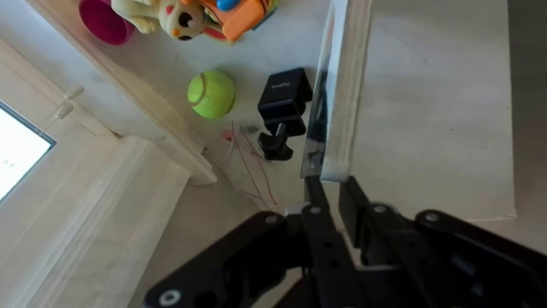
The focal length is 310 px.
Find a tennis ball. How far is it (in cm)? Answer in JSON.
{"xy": [211, 94], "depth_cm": 40.5}
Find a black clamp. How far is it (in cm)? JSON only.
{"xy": [284, 102], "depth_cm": 36.7}
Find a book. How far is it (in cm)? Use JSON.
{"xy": [342, 94], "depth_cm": 14.9}
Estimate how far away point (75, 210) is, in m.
0.409
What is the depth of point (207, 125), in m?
0.535
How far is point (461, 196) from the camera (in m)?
0.534
